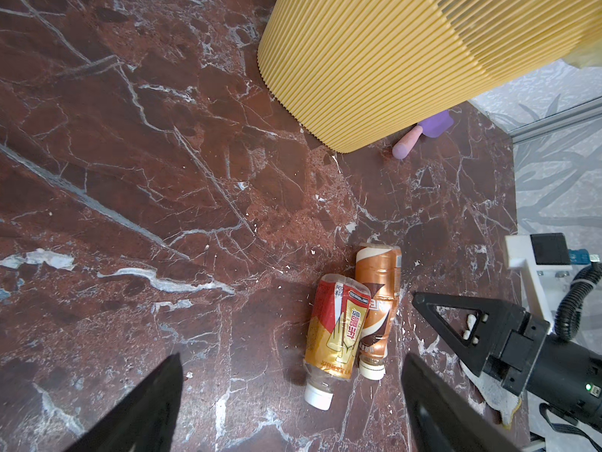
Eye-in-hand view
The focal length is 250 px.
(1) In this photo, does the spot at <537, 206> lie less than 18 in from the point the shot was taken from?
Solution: No.
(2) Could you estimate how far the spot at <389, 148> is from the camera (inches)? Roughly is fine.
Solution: About 18 in.
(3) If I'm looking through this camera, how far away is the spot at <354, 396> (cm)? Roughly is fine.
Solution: About 35 cm.
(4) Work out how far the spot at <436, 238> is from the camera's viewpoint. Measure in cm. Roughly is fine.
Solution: About 49 cm.
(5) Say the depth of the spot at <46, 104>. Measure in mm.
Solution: About 216 mm.
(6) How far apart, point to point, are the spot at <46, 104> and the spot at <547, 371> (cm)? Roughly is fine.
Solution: About 49 cm.
